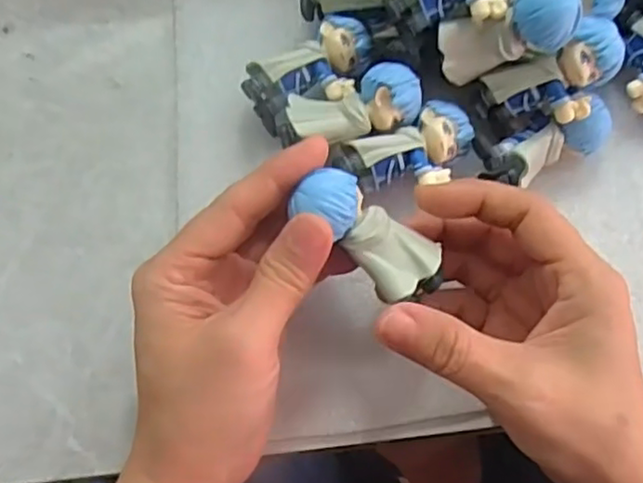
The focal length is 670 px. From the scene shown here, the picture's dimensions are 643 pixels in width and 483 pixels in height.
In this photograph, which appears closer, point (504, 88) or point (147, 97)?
point (504, 88)

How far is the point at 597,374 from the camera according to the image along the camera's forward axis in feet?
0.723

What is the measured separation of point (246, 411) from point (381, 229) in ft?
0.260

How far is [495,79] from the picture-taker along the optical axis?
11.28 inches

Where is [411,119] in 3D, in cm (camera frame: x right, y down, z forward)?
(3.8, -5.2, 28.8)

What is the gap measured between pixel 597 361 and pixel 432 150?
0.111 metres

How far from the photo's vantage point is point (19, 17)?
0.342 metres

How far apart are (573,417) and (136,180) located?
21.0cm

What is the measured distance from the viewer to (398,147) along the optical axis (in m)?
0.281

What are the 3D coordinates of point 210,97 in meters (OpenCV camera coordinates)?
(-0.052, -0.068, 0.317)

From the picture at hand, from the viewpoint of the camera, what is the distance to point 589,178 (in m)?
0.305

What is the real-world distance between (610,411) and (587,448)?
0.014m

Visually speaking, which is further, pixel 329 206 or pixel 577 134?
pixel 577 134

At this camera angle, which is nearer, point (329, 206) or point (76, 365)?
point (329, 206)

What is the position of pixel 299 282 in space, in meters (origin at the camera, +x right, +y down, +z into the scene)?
(-0.007, 0.014, 0.230)

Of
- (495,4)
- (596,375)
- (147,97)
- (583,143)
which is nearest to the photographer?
(596,375)

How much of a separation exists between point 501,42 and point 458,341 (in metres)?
0.129

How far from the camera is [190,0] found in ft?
1.097

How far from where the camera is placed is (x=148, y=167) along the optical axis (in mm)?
312

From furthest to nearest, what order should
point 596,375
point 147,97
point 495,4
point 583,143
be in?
point 147,97 > point 583,143 > point 495,4 > point 596,375

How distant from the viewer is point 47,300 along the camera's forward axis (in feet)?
0.962

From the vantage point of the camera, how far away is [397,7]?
0.273 metres

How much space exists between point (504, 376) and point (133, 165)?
192mm
